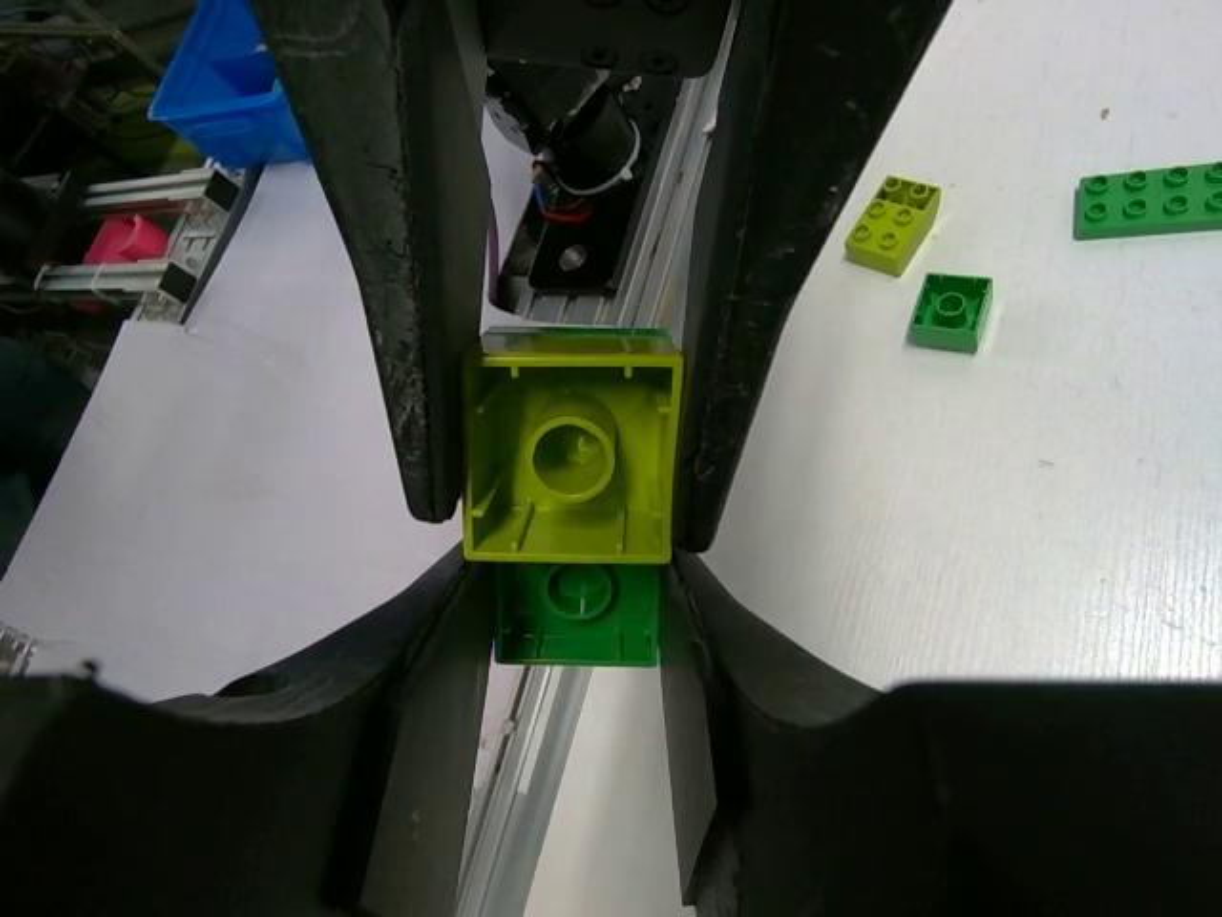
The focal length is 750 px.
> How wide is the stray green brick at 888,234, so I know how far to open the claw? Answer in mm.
roughly 36 millimeters
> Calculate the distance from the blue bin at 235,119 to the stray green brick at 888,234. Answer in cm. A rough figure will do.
roughly 62 centimeters
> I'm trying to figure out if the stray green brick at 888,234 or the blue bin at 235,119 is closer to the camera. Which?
the stray green brick
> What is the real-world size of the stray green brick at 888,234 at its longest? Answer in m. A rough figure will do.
roughly 0.05 meters
